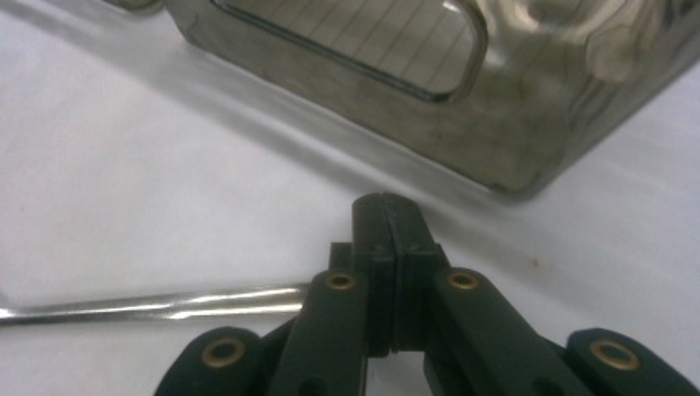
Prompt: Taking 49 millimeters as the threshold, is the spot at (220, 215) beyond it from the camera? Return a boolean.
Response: True

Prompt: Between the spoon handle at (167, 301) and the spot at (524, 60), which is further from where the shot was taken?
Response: Probably the spoon handle at (167, 301).

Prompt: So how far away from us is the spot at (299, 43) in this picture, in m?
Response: That's 0.105 meters.

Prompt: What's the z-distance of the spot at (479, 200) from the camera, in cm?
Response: I'd say 11.7 centimeters.

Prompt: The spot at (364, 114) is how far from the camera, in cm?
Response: Approximately 12.0 centimeters.

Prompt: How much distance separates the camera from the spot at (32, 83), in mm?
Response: Approximately 146 millimeters.

